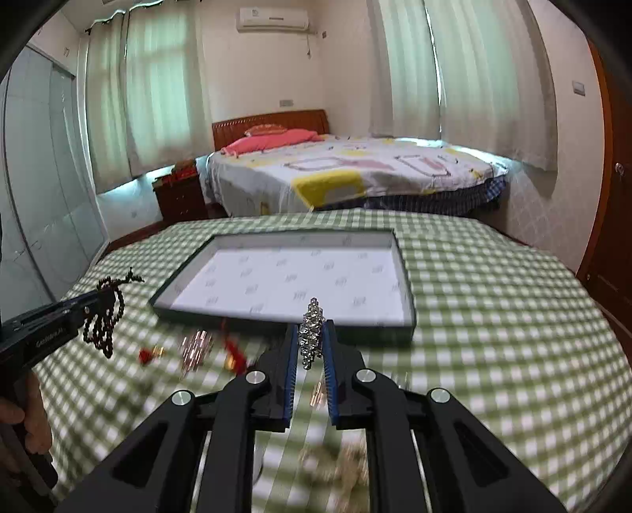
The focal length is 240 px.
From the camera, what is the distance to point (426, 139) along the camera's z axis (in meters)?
1.467

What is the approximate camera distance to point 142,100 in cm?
147.9

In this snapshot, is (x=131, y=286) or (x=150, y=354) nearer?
(x=150, y=354)

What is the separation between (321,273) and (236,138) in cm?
246.1

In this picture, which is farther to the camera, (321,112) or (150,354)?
(321,112)

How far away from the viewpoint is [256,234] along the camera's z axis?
43.0 cm

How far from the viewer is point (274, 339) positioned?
25.8 cm

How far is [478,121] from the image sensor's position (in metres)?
1.027

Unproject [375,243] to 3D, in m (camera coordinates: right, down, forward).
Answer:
(0.112, -0.047, 0.391)

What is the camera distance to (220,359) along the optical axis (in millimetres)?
240

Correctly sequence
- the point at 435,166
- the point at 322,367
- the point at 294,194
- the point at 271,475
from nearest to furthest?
the point at 271,475 < the point at 322,367 < the point at 294,194 < the point at 435,166

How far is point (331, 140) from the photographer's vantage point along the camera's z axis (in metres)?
2.116

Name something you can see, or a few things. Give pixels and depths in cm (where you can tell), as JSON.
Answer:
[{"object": "bracelet", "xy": [105, 319]}, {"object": "rhinestone ornament", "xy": [311, 335], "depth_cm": 12.8}, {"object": "tray", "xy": [403, 276], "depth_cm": 28.9}]

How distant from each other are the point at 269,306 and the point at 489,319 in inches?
11.13

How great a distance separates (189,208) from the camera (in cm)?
203.5

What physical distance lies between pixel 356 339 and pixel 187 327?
0.213 meters

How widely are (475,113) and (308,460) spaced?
179.8 cm

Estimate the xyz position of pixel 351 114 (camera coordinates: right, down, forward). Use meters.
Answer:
(0.464, -1.710, 2.206)
